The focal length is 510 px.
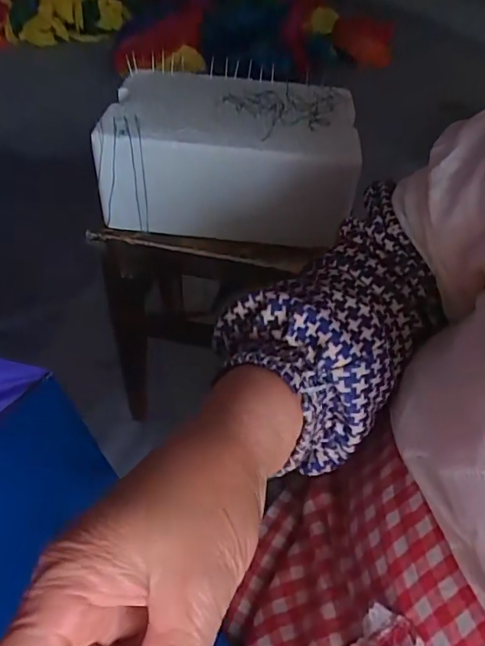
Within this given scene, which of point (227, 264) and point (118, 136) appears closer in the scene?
point (118, 136)

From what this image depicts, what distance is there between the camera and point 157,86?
0.63 metres

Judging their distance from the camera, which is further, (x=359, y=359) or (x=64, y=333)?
(x=64, y=333)

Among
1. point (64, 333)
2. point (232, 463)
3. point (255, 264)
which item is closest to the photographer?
point (232, 463)

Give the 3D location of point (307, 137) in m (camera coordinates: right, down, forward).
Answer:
(0.073, -0.210, 0.576)

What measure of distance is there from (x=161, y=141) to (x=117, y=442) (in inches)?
21.97

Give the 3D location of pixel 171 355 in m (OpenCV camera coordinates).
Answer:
(-0.108, 0.049, 0.782)

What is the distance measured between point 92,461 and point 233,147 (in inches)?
14.29

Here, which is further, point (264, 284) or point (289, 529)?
point (264, 284)

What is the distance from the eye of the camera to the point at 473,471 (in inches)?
7.06

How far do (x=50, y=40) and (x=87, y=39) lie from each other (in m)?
0.18

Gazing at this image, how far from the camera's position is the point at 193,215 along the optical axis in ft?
2.06

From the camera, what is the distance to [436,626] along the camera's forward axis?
21.5 cm

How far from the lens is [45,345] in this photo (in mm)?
1060

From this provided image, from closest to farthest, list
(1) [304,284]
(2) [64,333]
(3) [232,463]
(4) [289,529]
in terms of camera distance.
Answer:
(3) [232,463] → (1) [304,284] → (4) [289,529] → (2) [64,333]

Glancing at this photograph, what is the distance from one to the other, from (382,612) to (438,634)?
0.03m

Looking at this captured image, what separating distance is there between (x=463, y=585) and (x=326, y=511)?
10.1cm

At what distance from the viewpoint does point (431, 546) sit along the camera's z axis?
0.23 m

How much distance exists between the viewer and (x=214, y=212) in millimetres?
624

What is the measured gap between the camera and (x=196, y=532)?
0.591ft

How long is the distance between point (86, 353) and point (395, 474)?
0.90 metres

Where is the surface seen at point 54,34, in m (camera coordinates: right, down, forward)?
(-0.739, -1.136, 2.014)

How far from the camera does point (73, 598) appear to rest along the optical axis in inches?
6.70
